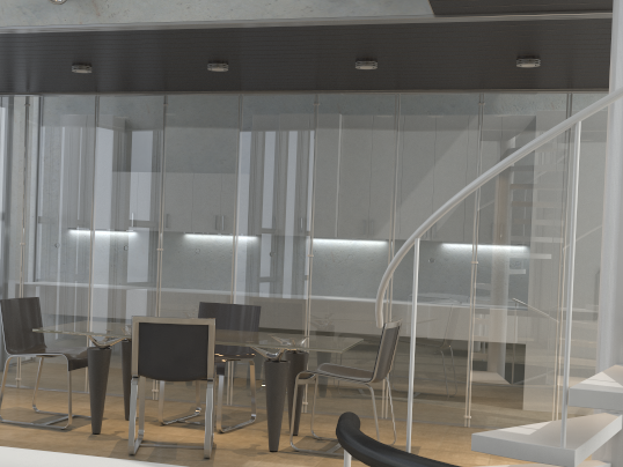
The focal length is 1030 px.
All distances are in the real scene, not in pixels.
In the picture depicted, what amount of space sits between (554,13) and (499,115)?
109 inches

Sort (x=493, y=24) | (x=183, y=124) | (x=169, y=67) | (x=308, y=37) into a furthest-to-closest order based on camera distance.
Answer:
1. (x=183, y=124)
2. (x=169, y=67)
3. (x=308, y=37)
4. (x=493, y=24)

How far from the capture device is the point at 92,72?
7886 millimetres

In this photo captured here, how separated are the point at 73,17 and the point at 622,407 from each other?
412 centimetres

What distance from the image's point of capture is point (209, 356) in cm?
660

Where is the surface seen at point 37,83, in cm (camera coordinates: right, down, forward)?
(-232, -127, 856)

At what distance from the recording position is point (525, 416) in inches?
326

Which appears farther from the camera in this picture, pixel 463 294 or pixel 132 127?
pixel 132 127

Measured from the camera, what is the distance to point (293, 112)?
867 centimetres

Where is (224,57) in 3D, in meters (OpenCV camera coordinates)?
(-0.61, -1.22, 7.11)

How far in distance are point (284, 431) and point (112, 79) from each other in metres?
3.12

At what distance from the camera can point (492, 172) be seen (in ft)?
11.7

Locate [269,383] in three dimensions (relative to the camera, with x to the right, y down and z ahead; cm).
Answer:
(-29, 101, 692)

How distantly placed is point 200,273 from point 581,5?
14.4 ft

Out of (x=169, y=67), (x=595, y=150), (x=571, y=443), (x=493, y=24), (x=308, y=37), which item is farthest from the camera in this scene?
(x=595, y=150)

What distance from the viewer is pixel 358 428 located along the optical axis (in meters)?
4.21

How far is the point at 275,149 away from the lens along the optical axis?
8708mm

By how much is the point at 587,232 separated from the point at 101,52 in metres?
3.97

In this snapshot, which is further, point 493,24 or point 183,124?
point 183,124

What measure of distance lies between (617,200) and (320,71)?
3702mm

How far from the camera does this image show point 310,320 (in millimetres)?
8594

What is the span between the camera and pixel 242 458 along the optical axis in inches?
264
